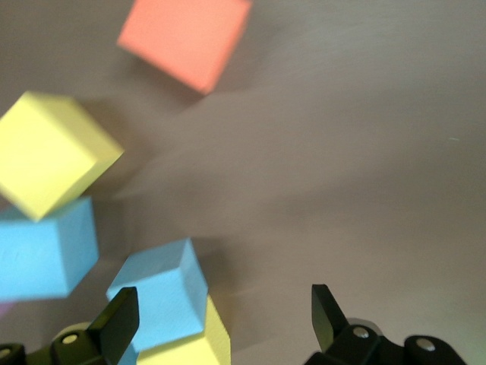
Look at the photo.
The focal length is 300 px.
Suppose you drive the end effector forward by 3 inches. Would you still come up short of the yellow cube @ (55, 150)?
No

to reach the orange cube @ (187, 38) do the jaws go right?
No

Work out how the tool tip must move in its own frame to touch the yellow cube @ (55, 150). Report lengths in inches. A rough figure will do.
The hand-frame displacement from the fingertips to the yellow cube @ (55, 150) is 5 inches left, 3 inches up and 2 inches forward.

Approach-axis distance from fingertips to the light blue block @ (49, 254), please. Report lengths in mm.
50 millimetres in the pointing direction.

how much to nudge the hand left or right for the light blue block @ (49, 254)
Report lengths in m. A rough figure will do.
Probably 0.13 metres left.

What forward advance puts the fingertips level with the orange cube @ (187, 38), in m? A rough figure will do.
0.04 metres from the fingertips.

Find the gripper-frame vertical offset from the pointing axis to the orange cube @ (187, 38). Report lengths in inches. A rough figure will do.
The up/down offset of the orange cube @ (187, 38) from the tool axis, in the gripper frame, is 6 inches up.

